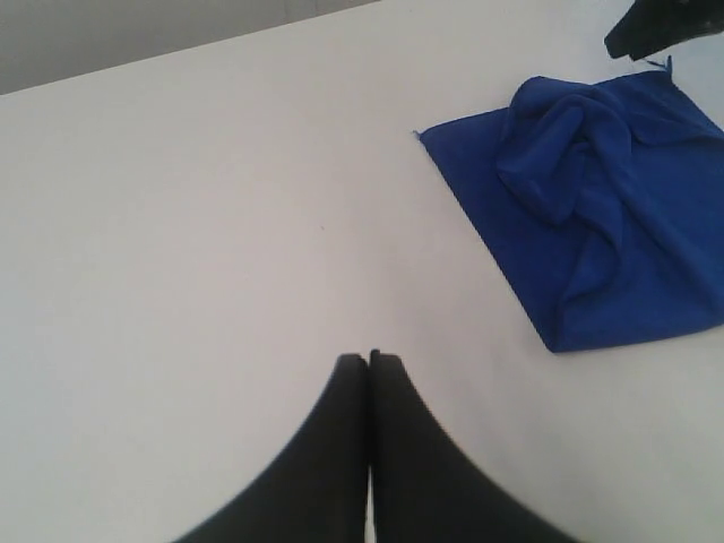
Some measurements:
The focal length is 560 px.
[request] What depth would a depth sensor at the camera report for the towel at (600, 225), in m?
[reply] 0.485
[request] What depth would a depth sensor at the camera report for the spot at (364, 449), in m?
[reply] 0.085
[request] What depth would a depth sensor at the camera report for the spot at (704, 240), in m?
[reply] 0.478
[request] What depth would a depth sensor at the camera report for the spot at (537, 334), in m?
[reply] 0.440
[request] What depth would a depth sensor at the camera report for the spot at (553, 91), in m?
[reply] 0.590
